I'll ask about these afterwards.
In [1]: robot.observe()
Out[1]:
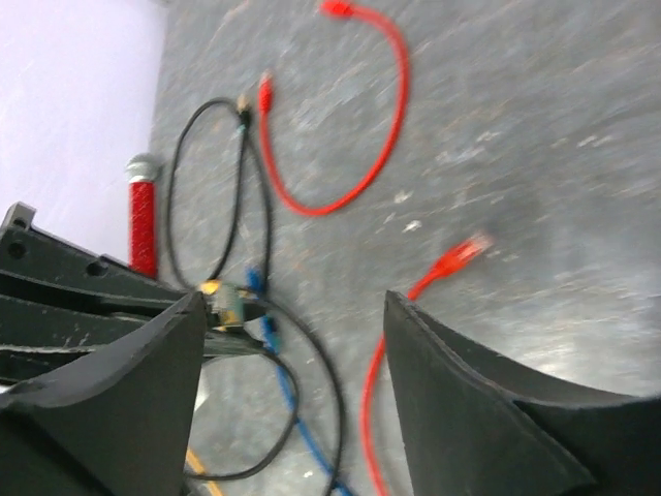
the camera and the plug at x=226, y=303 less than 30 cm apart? Yes
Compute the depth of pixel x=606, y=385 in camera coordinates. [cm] 22.9
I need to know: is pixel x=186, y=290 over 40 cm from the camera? Yes
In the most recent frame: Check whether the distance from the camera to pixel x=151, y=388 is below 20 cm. Yes
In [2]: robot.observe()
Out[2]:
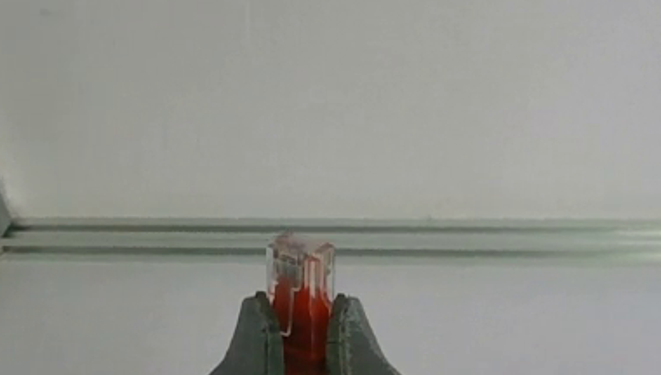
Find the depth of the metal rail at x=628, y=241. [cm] 66.3
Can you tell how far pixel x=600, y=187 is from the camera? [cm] 64.9
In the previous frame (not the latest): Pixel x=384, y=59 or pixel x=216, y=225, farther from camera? pixel x=216, y=225
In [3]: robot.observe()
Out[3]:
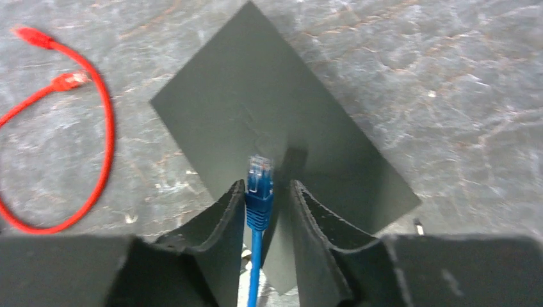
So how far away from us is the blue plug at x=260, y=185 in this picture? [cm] 13.9
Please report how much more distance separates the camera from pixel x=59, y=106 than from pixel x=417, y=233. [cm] 9.4
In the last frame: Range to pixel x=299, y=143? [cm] 16.4
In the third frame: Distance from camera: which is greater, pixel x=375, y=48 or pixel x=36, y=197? pixel x=36, y=197
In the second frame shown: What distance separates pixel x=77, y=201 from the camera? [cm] 68.7
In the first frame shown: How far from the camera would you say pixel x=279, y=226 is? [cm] 44.9
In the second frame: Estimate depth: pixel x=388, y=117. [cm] 61.7
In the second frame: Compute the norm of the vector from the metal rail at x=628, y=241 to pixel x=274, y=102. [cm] 33.3
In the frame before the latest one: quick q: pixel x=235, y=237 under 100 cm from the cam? Yes
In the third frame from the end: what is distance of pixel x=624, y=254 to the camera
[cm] 22.8
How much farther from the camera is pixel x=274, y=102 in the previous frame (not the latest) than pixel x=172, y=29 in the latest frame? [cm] 39.1
